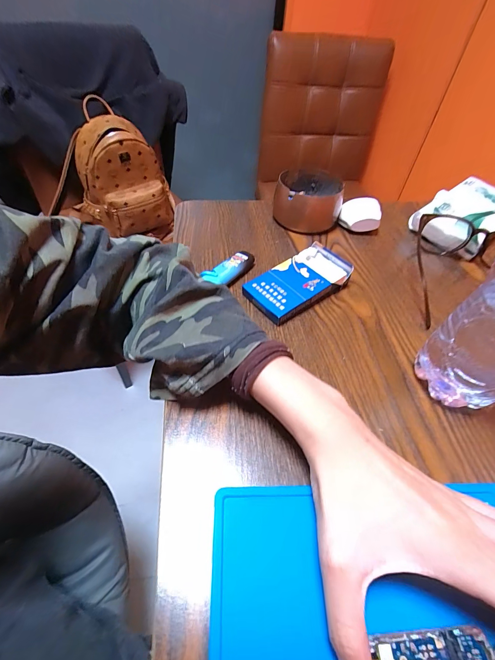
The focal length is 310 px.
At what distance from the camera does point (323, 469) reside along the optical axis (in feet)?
0.59

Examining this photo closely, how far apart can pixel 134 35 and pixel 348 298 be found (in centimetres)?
106.8

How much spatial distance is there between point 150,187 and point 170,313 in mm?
710

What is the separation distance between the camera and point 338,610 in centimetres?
14.7

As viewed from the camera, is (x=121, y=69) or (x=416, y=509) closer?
(x=416, y=509)

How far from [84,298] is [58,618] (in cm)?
30.3

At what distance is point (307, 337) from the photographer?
0.29 meters

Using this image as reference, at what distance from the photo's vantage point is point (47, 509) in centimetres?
44.9

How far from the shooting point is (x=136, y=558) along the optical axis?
0.79 metres

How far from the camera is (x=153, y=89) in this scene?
920 mm

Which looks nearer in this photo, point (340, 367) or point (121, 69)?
point (340, 367)

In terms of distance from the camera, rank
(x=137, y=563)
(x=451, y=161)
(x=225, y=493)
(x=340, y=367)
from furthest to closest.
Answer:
1. (x=451, y=161)
2. (x=137, y=563)
3. (x=340, y=367)
4. (x=225, y=493)

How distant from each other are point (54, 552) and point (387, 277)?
57.3 cm

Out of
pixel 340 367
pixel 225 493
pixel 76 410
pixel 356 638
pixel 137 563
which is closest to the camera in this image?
pixel 356 638

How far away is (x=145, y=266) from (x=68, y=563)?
17.50 inches

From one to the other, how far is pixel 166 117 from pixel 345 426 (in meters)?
1.11

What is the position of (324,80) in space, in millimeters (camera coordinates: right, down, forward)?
(244, -787, 986)

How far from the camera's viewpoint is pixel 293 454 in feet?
0.73

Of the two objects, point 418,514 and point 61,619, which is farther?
point 61,619

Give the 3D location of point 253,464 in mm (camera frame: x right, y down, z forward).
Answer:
(4, 93, 216)

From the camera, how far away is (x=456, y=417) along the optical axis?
250mm

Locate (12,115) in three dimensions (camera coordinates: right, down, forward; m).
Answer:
(-0.560, -0.512, 0.744)

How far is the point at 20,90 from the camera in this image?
29.10 inches
